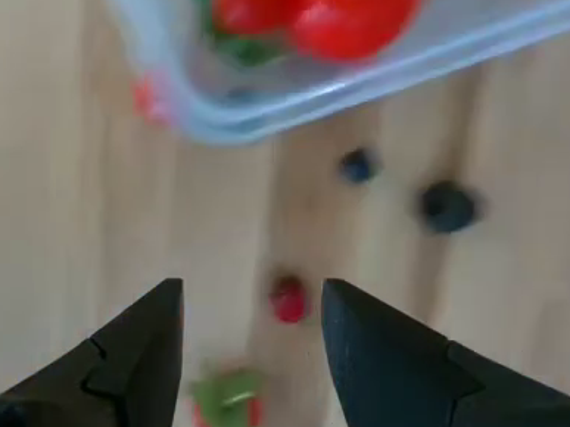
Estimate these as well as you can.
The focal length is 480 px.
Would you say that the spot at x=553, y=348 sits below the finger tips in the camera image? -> Yes.
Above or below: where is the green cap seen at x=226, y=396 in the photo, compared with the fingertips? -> The green cap seen at x=226, y=396 appears below the fingertips in the photo.
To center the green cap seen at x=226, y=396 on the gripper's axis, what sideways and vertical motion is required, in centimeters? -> You'd move 0.7 cm to the left and 10.5 cm down.
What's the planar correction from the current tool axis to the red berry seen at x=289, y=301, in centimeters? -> To line the gripper up with the red berry seen at x=289, y=301 in its own frame, it should move 2.1 cm to the right and 5.0 cm down.
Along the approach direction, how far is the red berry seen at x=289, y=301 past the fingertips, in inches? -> About 3.6 in along the axis.
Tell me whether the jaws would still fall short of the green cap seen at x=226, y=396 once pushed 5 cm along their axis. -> yes
